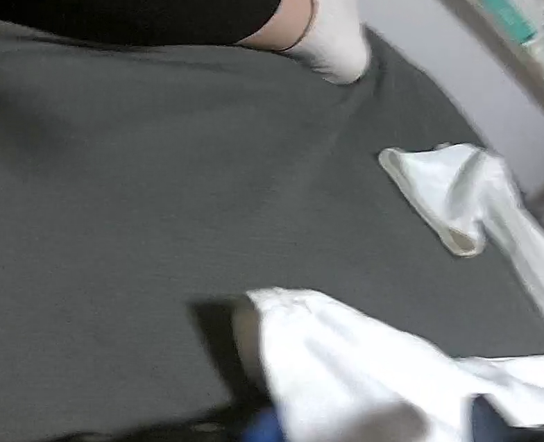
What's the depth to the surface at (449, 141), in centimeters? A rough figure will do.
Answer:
It's about 52 centimeters away.
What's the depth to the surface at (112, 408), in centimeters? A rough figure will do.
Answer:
It's about 12 centimeters away.
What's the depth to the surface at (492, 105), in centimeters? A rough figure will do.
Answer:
It's about 94 centimeters away.
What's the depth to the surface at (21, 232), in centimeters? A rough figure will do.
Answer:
It's about 13 centimeters away.
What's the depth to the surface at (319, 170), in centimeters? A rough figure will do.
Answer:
It's about 26 centimeters away.
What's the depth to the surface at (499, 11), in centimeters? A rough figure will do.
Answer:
It's about 84 centimeters away.
